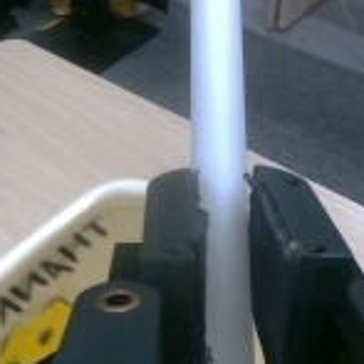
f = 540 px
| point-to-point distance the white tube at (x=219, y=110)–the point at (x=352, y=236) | 31.7 cm |
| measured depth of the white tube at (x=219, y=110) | 11.3 cm |
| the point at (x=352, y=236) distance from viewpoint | 40.2 cm |
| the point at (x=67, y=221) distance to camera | 22.2 cm |
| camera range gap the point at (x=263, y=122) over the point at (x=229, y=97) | 130.5 cm |
